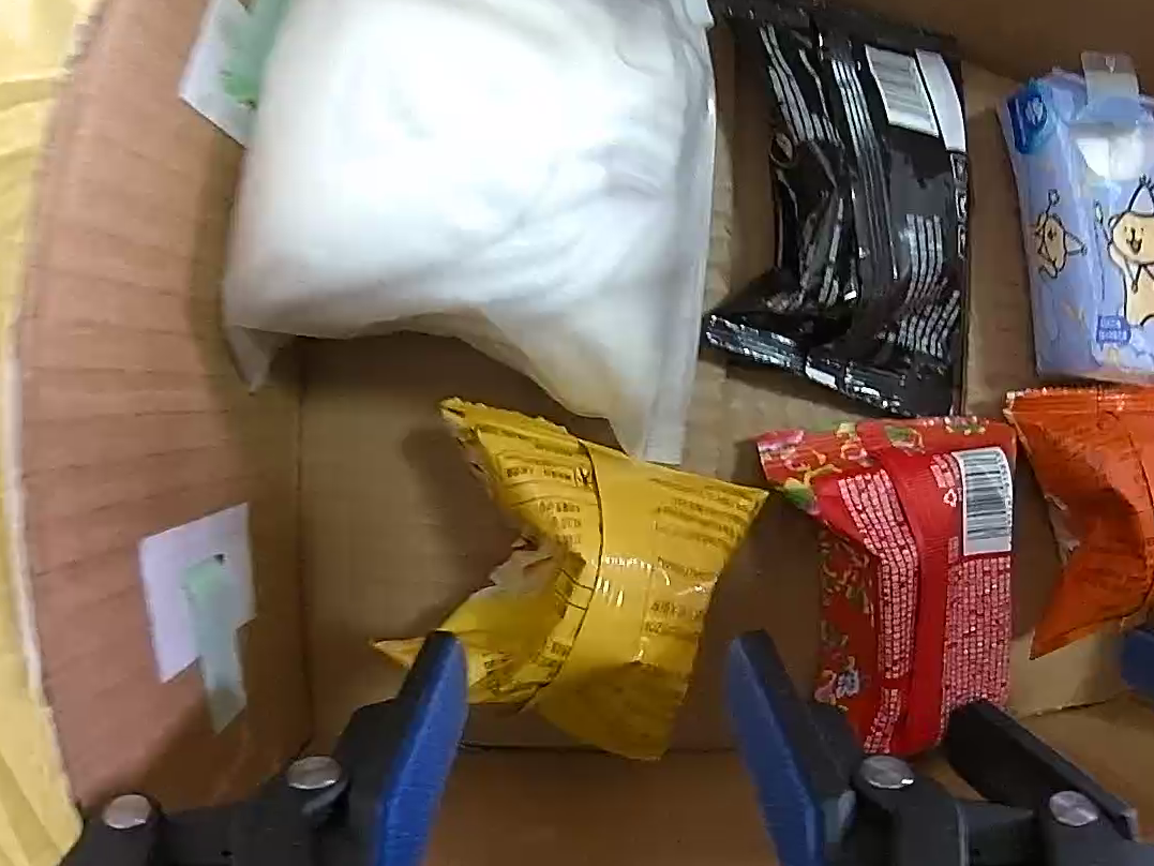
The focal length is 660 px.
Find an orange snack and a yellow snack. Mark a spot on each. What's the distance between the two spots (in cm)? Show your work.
Orange snack: pixel (1114, 506), depth ≈ 13.8 cm
Yellow snack: pixel (612, 582), depth ≈ 12.0 cm
Gap across the image ≈ 13.9 cm
Depth gap = 13.8 − 12.0 = 1.8 cm
Straight-line distance = √(gap across the image² + depth gap²) = √(13.9² + 1.8²) = 14.0 cm
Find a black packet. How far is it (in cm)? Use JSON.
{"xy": [858, 196], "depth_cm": 14.9}
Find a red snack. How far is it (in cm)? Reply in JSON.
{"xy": [911, 582], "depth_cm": 14.7}
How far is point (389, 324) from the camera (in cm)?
12.5
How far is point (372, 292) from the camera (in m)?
0.111
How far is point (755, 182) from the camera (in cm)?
16.1
